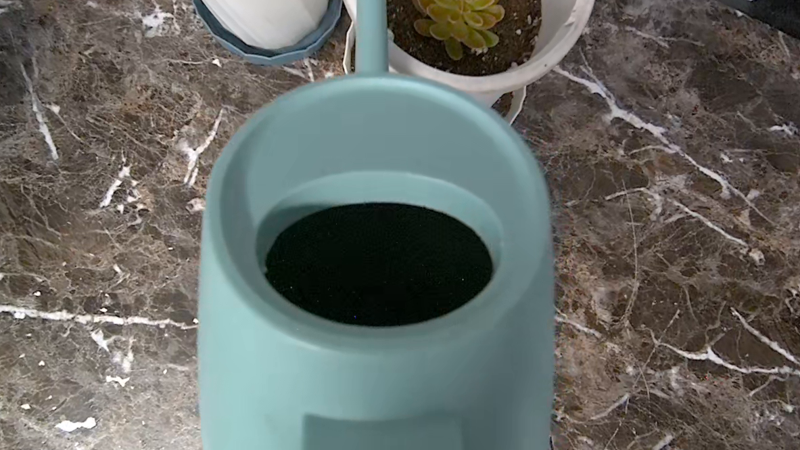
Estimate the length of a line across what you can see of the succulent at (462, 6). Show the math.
Physical span ~ 5.4 cm
Edges: (422, 13), (499, 1)
Apparent span = sqrt((499 - 422)**2 + (13 - 1)**2) = 78 px
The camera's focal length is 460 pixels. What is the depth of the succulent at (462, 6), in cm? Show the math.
Depth = focal length * physical span / apparent span = 460 * 5.4 / 78 = 31.8 cm
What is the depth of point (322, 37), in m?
0.401
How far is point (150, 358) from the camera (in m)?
0.382
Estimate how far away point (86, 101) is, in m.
0.397
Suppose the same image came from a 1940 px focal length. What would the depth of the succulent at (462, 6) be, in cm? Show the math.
Depth = focal length * physical span / apparent span = 1940 * 5.4 / 78 = 134.3 cm
